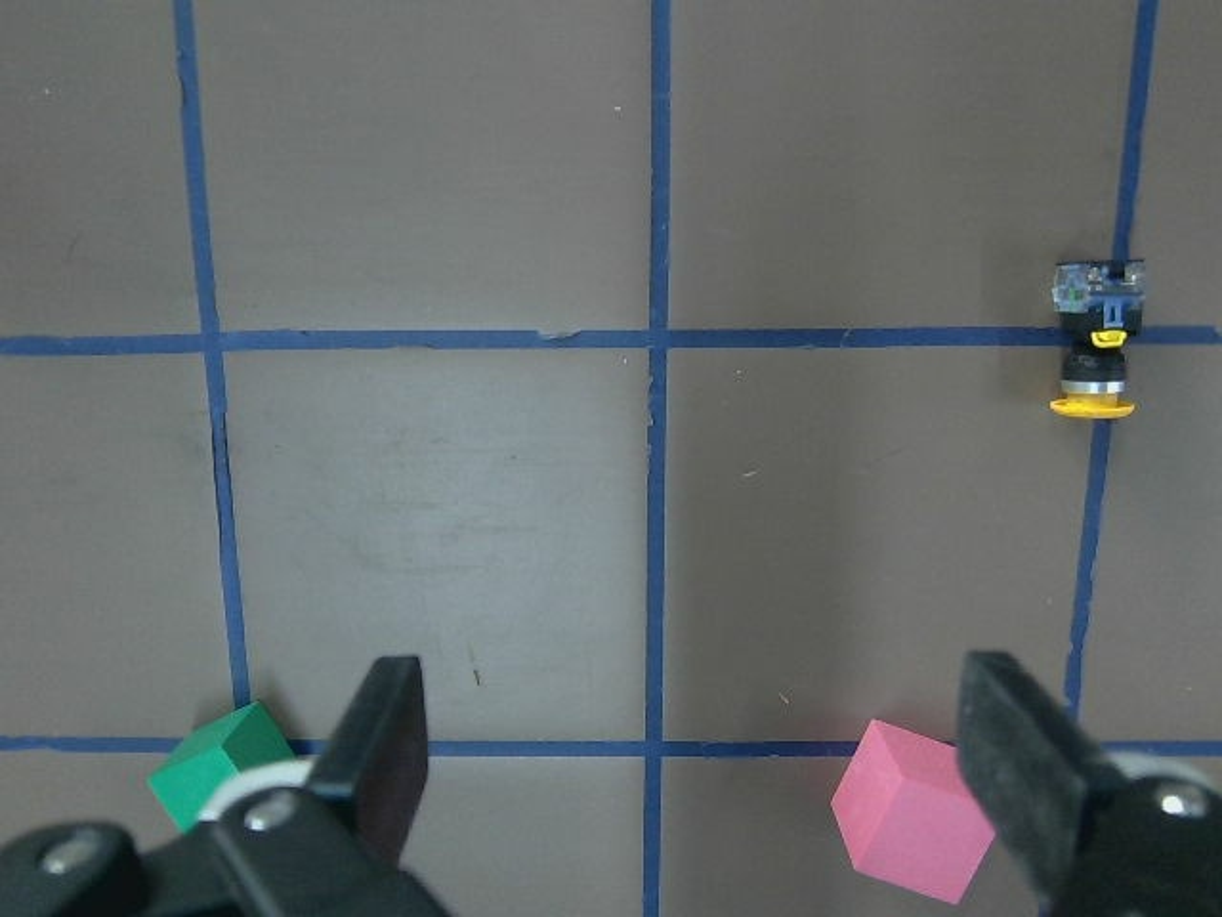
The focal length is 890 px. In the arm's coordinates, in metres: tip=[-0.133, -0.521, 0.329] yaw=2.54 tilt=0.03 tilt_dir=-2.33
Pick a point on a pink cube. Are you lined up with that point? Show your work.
Pink cube: pixel (913, 826)
Spot straight below the gripper: (659, 418)
Gap right in the image ≈ 0.125 m
Gap up in the image ≈ -0.204 m
Image right, in the arm's axes = (cos(yaw), sin(yaw)) = (cos(2.54), sin(2.54)) = (-0.824, 0.566)
Image up, in the arm's axes = (-sin(yaw), cos(yaw)) = (-0.566, -0.824)
Move = gap right × image right + gap up × image up = 0.125 × (-0.824, 0.566) + (-0.204) × (-0.566, -0.824) = (0.012, 0.239) m
New position = tip + move = (-0.133, -0.521) + (0.012, 0.239) = (-0.121, -0.282) m
Distance to move = √(0.012² + 0.239²) = 0.239 m
Lined up (within 0.02 m)? 0.239 ≥ 0.02, so no
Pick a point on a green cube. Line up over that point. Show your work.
Green cube: pixel (243, 740)
Spot straight below the gripper: (659, 418)
Gap right in the image ≈ -0.228 m
Gap up in the image ≈ -0.166 m
Image right, in the arm's axes = (cos(yaw), sin(yaw)) = (cos(2.54), sin(2.54)) = (-0.824, 0.566)
Image up, in the arm's axes = (-sin(yaw), cos(yaw)) = (-0.566, -0.824)
Move = gap right × image right + gap up × image up = -0.228 × (-0.824, 0.566) + (-0.166) × (-0.566, -0.824) = (0.282, 0.008) m
New position = tip + move = (-0.133, -0.521) + (0.282, 0.008) = (0.149, -0.513) m
Distance to move = √(0.282² + 0.008²) = 0.282 m
Lined up already (within 0.02 m)? 0.282 ≥ 0.02, so no
